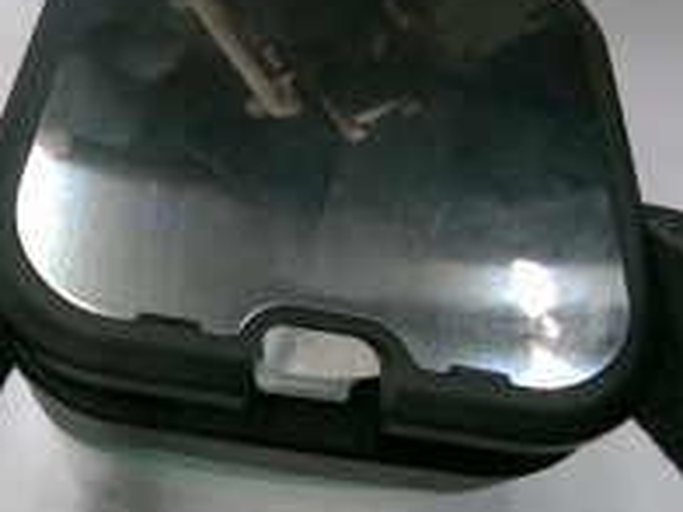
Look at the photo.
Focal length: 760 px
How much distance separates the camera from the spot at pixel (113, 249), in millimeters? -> 72 mm
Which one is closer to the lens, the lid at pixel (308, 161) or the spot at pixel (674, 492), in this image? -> the lid at pixel (308, 161)
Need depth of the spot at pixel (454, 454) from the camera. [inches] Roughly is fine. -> 3 in
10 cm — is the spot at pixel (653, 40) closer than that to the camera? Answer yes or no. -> no
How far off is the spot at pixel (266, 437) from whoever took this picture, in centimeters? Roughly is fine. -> 8 cm
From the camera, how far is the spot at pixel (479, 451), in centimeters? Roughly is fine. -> 8 cm
